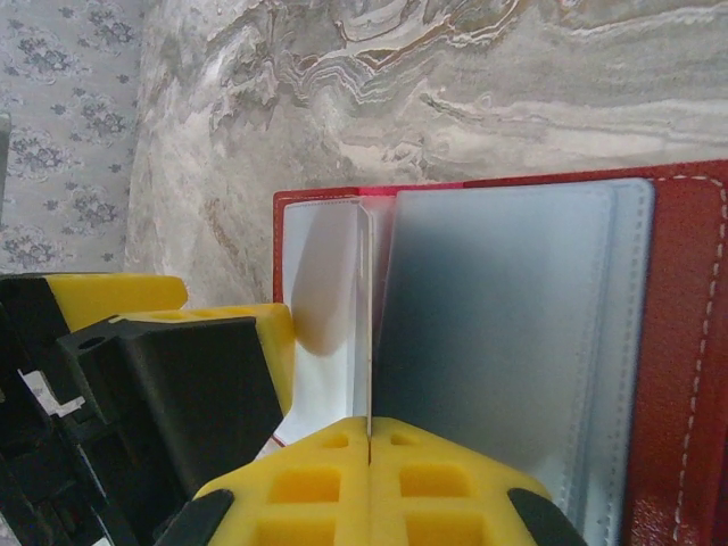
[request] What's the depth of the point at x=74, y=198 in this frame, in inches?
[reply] 21 inches
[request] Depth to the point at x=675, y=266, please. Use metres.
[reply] 0.07 metres
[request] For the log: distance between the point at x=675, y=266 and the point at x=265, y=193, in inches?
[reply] 7 inches
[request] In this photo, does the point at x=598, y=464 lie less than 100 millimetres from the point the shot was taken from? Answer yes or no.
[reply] Yes
